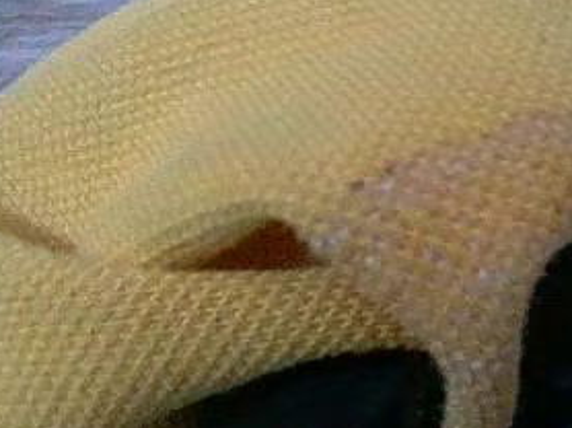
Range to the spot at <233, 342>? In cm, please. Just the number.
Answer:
5.9
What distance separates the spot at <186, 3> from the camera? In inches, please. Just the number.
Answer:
2.8
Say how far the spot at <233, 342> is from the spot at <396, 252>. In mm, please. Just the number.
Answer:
13
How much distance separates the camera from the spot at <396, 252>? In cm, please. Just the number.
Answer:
5.5
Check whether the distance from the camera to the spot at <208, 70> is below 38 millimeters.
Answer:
no
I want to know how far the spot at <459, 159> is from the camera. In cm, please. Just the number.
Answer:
5.5
